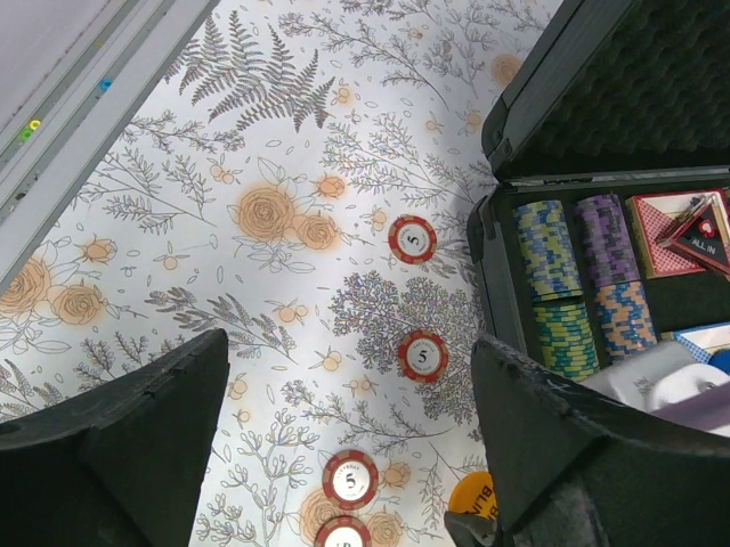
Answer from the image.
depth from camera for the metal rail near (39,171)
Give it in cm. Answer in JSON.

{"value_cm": 35}

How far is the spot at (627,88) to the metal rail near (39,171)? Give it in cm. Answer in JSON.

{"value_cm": 40}

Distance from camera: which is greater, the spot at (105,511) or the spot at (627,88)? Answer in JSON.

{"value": "spot at (627,88)"}

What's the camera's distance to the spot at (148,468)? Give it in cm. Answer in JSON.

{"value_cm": 9}

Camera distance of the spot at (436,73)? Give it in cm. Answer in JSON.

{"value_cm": 43}

